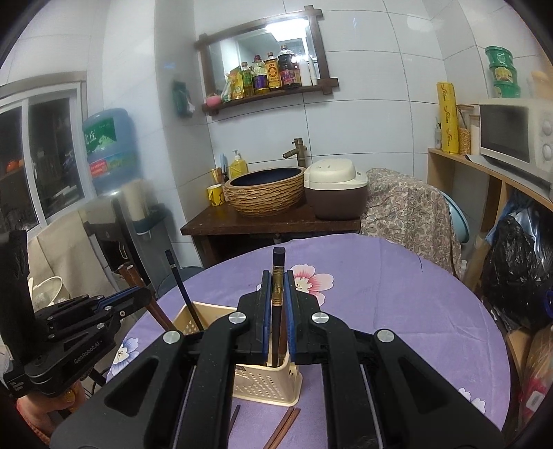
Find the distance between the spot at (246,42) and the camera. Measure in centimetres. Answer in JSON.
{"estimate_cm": 88.9}

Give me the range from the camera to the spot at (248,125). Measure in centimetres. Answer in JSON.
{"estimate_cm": 111.2}

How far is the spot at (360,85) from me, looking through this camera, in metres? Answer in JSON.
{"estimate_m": 0.883}

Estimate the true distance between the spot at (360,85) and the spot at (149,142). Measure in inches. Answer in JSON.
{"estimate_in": 43.5}

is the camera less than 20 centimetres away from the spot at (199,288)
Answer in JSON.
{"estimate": false}

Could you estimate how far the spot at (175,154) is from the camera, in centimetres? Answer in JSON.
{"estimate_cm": 90.0}

